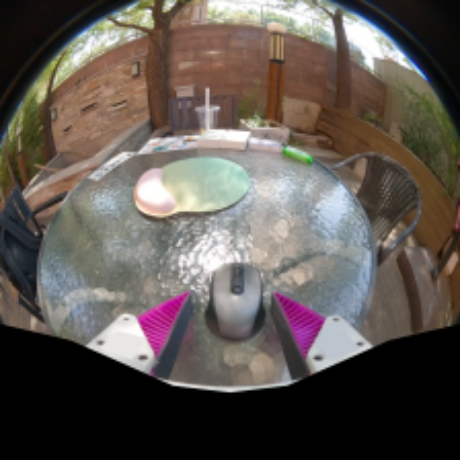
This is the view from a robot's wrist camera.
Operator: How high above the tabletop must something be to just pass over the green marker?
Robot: It reaches 0.023 m.
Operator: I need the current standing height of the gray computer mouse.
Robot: It's 0.036 m tall.
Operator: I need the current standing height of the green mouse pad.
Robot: Its top is 0.023 m up.
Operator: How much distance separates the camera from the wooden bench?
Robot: About 1.050 m from the camera.
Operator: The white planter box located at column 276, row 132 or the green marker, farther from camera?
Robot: The farther one is the white planter box.
